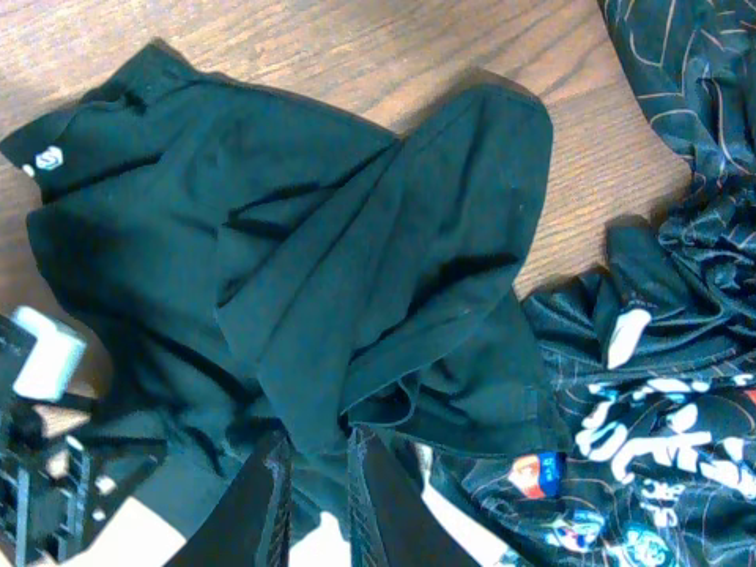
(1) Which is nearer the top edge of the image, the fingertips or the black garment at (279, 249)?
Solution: the black garment at (279, 249)
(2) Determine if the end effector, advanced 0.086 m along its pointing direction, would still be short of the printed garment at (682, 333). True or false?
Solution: true
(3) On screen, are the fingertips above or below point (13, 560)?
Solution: above
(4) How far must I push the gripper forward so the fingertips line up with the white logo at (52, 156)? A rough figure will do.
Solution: 0.32 m
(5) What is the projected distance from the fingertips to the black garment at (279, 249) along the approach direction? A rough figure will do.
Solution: 0.27 m
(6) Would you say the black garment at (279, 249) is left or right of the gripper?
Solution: left
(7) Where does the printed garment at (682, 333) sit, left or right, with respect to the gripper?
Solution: right
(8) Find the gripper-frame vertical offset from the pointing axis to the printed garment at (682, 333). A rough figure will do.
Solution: down 0.09 m
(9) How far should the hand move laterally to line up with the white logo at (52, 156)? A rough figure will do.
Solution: left 0.20 m
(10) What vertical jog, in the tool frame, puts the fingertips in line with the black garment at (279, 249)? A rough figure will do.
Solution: down 0.06 m
